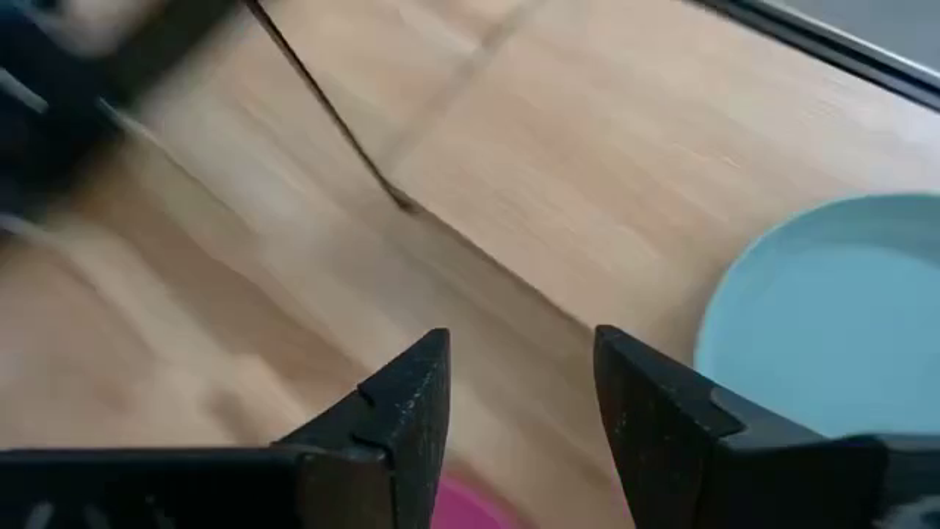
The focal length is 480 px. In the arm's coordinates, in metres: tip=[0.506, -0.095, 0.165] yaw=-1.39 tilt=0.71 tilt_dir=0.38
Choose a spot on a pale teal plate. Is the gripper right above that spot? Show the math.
Pale teal plate: at (820, 329)
Going straight down, the gripper lands at: (550, 396)
Gap right in the image ≈ 0.120 m
Gap up in the image ≈ 0.024 m
Image right, in the arm's axes = (cos(yaw), sin(yaw)) = (cos(-1.39), sin(-1.39)) = (0.180, -0.984)
Image up, in the arm's axes = (-sin(yaw), cos(yaw)) = (0.984, 0.180)
Move = gap right × image right + gap up × image up = 0.120 × (0.180, -0.984) + 0.024 × (0.984, 0.180) = (0.045, -0.114) m
Target = tip + move = (0.506, -0.095) + (0.045, -0.114) = (0.551, -0.209) m
Length of the move = √(0.045² + (-0.114)²) = 0.123 m
Lined up (within 0.02 m)? 0.123 ≥ 0.02, so no
